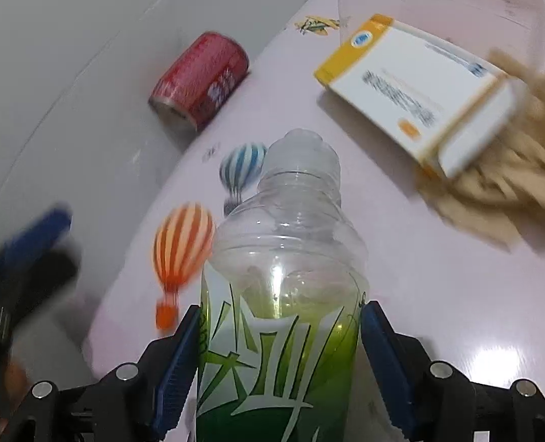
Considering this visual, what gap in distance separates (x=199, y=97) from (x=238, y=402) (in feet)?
0.810

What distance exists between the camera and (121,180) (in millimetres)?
283

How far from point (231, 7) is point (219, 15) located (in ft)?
0.076

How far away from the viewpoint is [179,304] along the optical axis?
19.9 cm

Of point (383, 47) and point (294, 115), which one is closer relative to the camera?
point (383, 47)

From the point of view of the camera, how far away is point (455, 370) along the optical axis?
6.9cm

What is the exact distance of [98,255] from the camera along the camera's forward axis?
0.271 metres

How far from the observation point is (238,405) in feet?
0.268

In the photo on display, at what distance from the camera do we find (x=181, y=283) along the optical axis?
0.205 meters

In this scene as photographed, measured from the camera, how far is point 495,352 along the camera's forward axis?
104 mm

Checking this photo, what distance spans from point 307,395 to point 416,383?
3.3cm

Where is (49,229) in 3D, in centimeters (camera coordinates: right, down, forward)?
(-14.9, 0.4, 16.9)

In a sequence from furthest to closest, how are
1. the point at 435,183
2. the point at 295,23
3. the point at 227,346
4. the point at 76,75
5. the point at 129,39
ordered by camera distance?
1. the point at 295,23
2. the point at 129,39
3. the point at 76,75
4. the point at 435,183
5. the point at 227,346

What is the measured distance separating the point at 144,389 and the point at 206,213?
163 millimetres

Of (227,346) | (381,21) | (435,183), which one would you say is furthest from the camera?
(381,21)

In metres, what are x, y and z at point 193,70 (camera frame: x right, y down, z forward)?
(-0.072, -0.136, 0.251)

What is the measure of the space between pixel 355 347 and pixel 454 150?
0.097 meters

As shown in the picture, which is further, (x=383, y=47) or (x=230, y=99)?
(x=230, y=99)

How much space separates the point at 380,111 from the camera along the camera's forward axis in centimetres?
15.6

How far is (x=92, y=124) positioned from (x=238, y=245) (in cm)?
22.8

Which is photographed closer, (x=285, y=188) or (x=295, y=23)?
(x=285, y=188)

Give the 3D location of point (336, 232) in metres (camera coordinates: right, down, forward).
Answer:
(0.024, 0.004, 0.118)

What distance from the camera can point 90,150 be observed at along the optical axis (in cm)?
24.9
